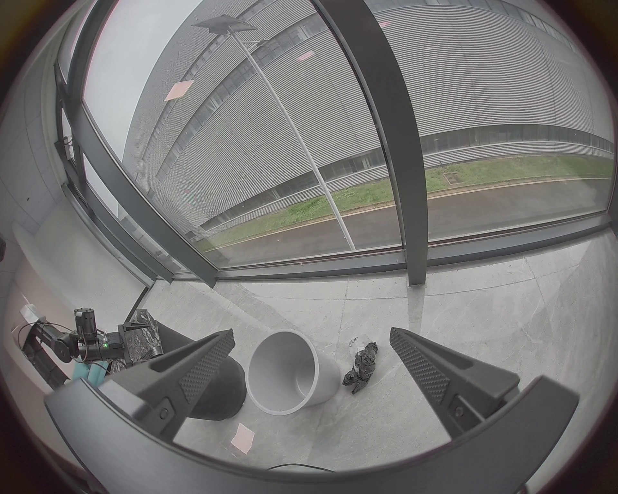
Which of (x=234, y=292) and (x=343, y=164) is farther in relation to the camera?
(x=234, y=292)

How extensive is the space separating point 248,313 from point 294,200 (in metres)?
0.68

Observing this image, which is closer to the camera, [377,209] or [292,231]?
[377,209]

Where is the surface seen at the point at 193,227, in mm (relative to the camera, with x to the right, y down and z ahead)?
(-713, -126, 890)

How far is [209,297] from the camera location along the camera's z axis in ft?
3.85

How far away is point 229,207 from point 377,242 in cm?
69.2

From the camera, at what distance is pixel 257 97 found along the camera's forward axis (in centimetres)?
36.7

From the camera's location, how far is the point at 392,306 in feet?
1.87

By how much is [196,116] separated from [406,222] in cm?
76.8

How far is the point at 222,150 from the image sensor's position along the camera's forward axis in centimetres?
51.4

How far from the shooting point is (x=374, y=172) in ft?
1.57

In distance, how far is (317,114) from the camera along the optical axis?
38.2 centimetres

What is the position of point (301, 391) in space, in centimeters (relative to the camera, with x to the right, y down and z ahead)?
(-3.1, 53.1, 49.8)

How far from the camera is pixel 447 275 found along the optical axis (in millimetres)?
527

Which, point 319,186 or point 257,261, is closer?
point 319,186

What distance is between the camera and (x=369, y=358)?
1.406ft

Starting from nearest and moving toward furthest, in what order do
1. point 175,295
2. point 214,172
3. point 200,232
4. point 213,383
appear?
1. point 213,383
2. point 214,172
3. point 200,232
4. point 175,295

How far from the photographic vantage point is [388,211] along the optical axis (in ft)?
1.87

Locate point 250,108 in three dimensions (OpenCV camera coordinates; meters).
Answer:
(-0.180, -0.422, 0.396)

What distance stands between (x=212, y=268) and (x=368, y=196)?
1.26 meters

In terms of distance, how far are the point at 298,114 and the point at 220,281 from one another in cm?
127.0

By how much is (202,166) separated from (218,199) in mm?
171

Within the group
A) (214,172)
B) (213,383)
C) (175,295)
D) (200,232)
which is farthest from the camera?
(175,295)
